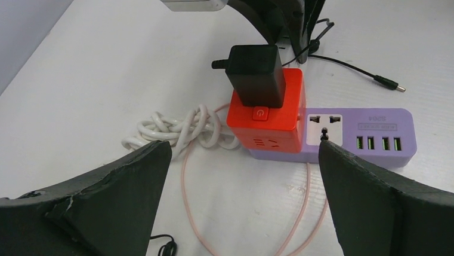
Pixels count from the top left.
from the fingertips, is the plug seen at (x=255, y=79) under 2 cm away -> no
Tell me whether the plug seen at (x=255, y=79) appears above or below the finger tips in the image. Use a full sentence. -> The plug seen at (x=255, y=79) appears above the finger tips in the image.
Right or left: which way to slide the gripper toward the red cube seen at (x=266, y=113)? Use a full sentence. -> The red cube seen at (x=266, y=113) is positioned to the gripper's right.
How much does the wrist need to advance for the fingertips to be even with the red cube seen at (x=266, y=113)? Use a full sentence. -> In the pointing direction, the distance still to close between the jaws and the red cube seen at (x=266, y=113) is 5.1 cm.
